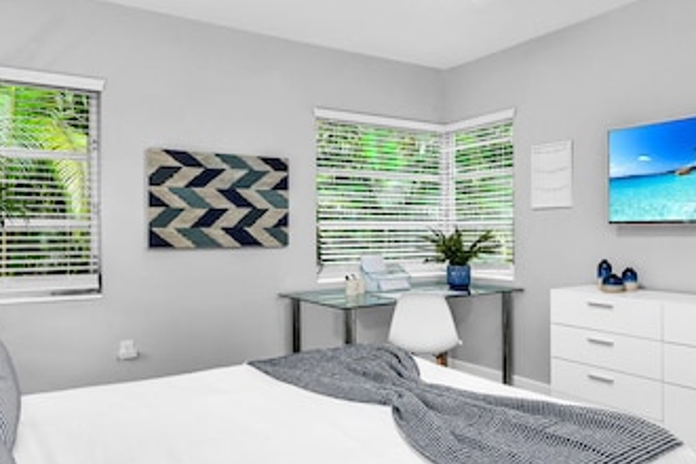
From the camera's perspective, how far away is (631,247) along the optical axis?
147 inches

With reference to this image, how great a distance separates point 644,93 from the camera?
12.0 feet

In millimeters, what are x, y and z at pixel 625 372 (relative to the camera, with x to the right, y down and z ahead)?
(1501, 756, 3309)

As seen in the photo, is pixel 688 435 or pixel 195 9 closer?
pixel 688 435

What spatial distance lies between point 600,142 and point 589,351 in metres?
1.34

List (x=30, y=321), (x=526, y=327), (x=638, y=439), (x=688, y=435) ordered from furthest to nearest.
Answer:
(x=526, y=327), (x=30, y=321), (x=688, y=435), (x=638, y=439)

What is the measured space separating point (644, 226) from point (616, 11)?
4.40 feet

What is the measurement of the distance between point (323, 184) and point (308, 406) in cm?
276

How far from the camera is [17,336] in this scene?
3.66 metres

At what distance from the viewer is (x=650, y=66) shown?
3605mm

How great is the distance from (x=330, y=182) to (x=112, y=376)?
1.95 metres

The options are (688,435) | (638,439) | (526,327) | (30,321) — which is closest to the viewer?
(638,439)

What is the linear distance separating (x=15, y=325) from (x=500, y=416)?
287 cm

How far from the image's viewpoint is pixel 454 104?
518 centimetres

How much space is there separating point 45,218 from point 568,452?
324cm

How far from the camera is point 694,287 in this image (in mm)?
3376

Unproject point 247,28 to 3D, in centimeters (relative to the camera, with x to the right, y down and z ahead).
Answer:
(-64, -134, 430)

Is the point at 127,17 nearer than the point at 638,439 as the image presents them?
No

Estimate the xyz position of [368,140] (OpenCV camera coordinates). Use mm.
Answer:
(174, -711, 4965)

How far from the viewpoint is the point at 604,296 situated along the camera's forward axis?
344 cm

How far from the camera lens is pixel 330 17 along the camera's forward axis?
4047 mm

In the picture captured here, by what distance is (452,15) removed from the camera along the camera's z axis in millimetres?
3988

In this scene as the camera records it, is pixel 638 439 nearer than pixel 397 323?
Yes
